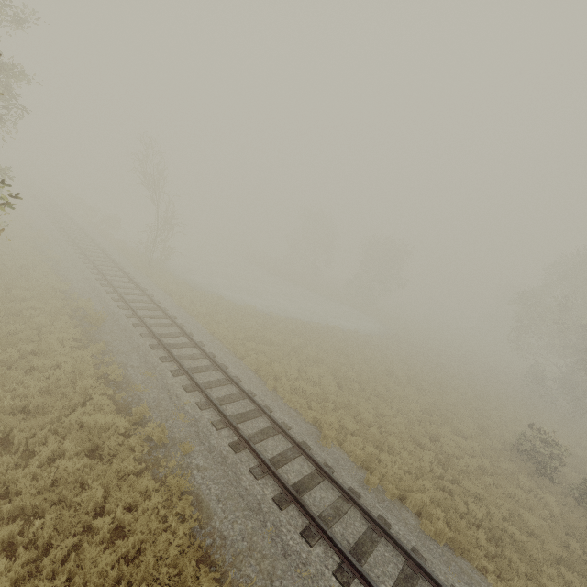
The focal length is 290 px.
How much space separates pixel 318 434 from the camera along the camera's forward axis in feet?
36.4

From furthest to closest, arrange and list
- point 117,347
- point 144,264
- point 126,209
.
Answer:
point 126,209 → point 144,264 → point 117,347

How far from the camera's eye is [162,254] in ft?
81.0

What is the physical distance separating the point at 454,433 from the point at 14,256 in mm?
26459

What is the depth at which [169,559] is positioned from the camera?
5.81m

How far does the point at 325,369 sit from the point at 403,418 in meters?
4.75

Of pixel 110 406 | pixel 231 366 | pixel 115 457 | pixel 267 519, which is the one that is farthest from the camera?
pixel 231 366

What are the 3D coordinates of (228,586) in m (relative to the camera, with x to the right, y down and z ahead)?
(-1.27, 5.76, 5.77)

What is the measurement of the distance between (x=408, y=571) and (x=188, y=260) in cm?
3330

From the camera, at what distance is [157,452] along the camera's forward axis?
7910mm

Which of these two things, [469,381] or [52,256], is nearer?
[52,256]

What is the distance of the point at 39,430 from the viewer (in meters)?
7.65

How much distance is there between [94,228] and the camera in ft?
97.9

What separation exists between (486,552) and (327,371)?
9149 mm

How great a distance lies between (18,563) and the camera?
198 inches

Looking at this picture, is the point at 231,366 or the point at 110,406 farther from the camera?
the point at 231,366

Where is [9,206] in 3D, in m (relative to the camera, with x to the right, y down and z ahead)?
(-4.78, -1.46, 4.95)

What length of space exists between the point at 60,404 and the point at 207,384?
4.39 metres

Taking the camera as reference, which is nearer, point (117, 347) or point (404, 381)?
point (117, 347)
